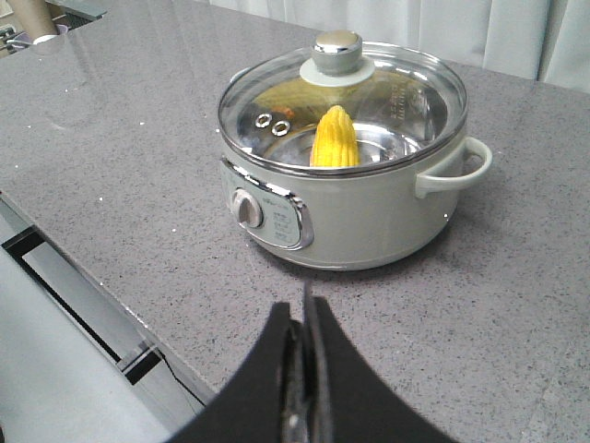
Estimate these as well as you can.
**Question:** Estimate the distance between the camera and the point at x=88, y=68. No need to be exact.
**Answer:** 35 in

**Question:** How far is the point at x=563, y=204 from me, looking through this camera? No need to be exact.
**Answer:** 20 in

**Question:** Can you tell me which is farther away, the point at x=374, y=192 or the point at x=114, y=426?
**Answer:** the point at x=114, y=426

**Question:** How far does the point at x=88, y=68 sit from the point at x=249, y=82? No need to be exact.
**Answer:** 22 in

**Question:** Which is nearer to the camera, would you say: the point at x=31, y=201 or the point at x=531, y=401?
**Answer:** the point at x=531, y=401

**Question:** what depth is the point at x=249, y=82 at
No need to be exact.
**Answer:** 19 in

